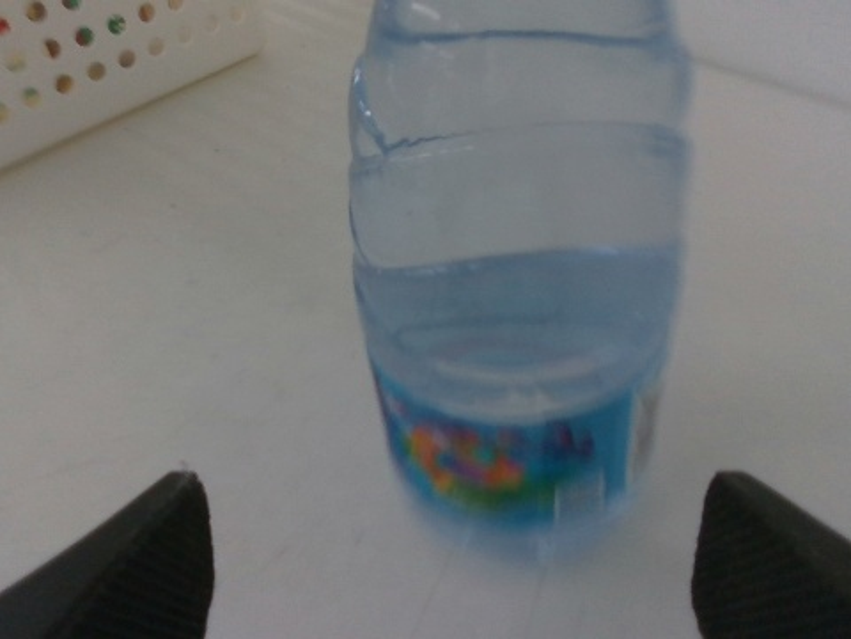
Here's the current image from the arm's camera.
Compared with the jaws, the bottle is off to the right.
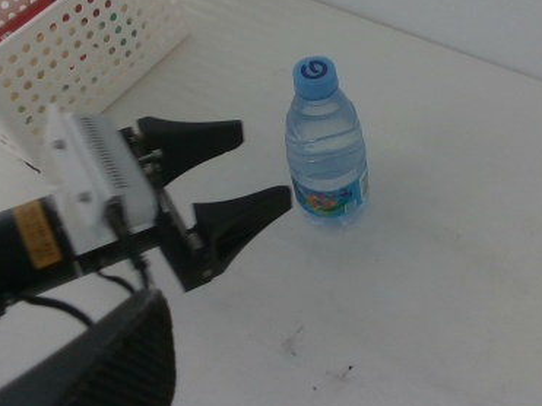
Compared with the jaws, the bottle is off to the left.
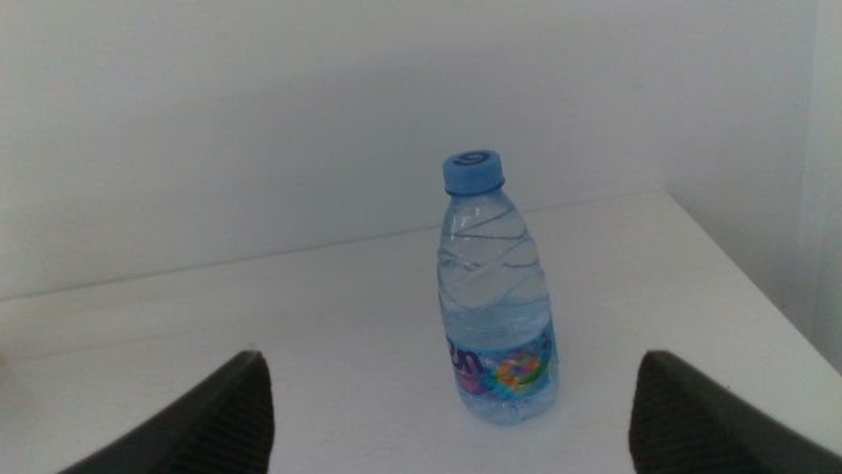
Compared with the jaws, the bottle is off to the right.
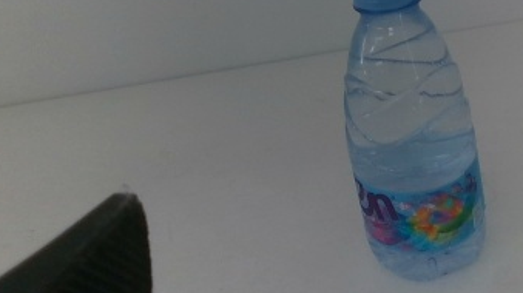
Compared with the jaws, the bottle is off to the right.
